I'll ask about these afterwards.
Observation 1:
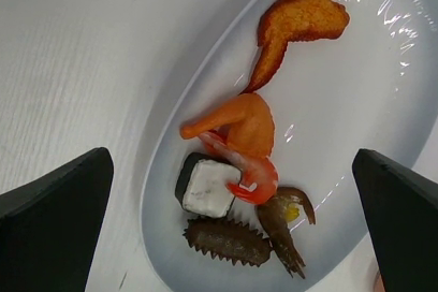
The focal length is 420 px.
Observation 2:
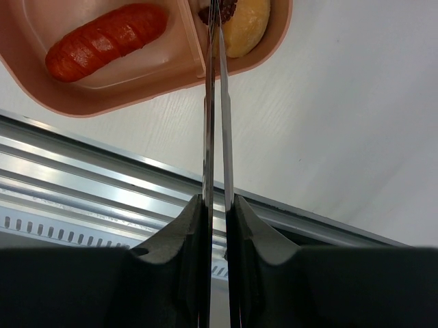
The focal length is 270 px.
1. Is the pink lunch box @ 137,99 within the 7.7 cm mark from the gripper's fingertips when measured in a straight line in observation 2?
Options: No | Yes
No
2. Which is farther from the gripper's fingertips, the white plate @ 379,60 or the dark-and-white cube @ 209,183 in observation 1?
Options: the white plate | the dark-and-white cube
the white plate
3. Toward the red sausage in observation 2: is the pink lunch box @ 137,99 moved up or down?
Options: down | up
up
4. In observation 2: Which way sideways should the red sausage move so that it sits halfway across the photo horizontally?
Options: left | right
right
